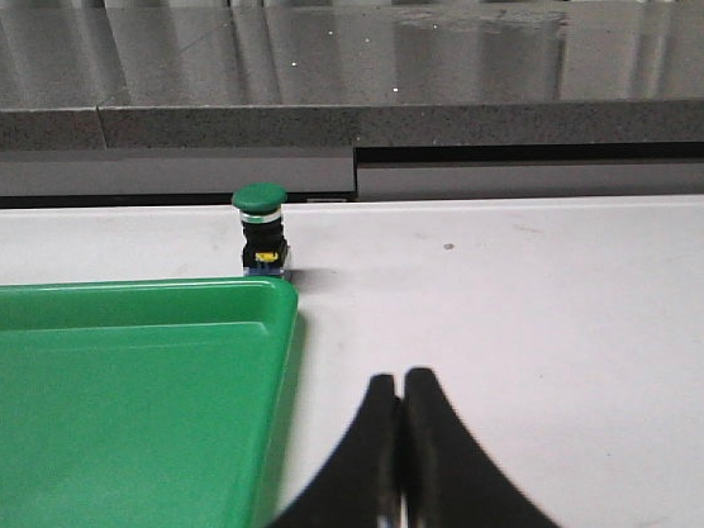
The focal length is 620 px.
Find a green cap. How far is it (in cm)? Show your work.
Position in the image: (256, 199)
Endpoints: (233, 198), (286, 198)
Span in the image = 286 - 233 = 53 px
Physical span ≈ 3.6 cm
Depth = focal length · physical span / span in the image = 620 · 3.6 / 53 = 42.1 cm
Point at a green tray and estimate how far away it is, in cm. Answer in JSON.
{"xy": [138, 389], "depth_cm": 37.1}
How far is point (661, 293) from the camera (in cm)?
45.7
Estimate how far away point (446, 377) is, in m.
0.379
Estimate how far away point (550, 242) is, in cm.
52.5
